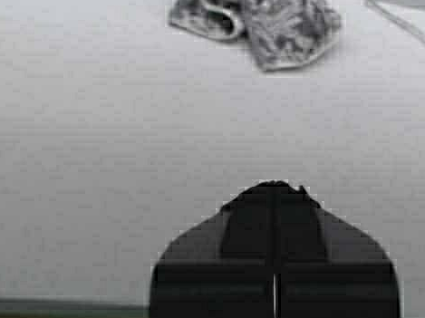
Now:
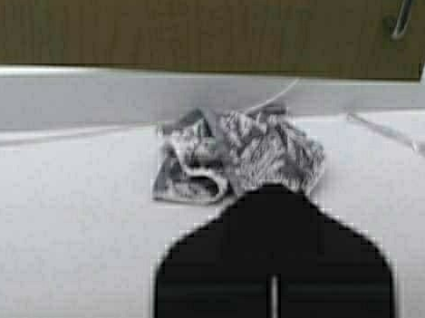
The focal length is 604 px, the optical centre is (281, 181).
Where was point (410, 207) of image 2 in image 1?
[411, 92]
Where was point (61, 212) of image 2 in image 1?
[72, 16]
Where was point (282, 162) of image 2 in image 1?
[299, 19]
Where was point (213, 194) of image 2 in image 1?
[228, 33]
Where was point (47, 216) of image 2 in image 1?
[58, 16]
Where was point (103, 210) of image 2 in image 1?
[115, 24]
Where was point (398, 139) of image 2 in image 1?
[411, 32]
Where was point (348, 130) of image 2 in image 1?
[365, 12]
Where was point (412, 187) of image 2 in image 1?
[417, 76]
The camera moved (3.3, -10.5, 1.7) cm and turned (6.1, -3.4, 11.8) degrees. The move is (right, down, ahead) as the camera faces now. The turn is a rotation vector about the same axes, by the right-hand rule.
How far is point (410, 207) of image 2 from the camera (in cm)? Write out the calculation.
Match in image 1: (411, 92)
Lens distortion: small
Without the rotation = (411, 92) rotated by (-6.1, 3.4, -11.8) degrees = (432, 127)
Shift in y = 127 - 207 = -80 px
Pixels from centre = 127 - 181 = -54 px
Depth = (focal length * move down - pixels from centre * move ahead) / shift = (604 * (-10.5) - (-54) * 1.7) / (-80) = (-6342 - (-91.8)) / (-80) = -6250.2 / (-80) = 78.1 cm
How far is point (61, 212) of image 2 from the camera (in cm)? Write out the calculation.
Match in image 1: (72, 16)
Lens distortion: small
Without the rotation = (72, 16) rotated by (-6.1, 3.4, -11.8) degrees = (93, 126)
Shift in y = 126 - 212 = -86 px
Pixels from centre = 126 - 181 = -55 px
Depth = (focal length * move down - pixels from centre * move ahead) / shift = (604 * (-10.5) - (-55) * 1.7) / (-86) = (-6342 - (-93.5)) / (-86) = -6248.5 / (-86) = 72.7 cm
